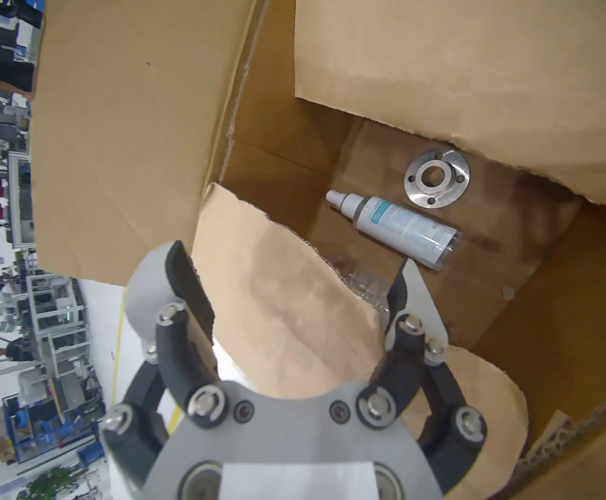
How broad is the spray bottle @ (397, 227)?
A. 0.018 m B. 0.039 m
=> B
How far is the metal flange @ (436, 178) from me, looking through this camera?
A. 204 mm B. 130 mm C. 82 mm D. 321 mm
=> A
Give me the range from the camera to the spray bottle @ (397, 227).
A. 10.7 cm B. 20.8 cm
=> B
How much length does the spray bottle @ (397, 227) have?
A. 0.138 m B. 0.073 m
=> A
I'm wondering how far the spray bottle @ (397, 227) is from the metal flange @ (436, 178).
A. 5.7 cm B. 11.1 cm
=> A
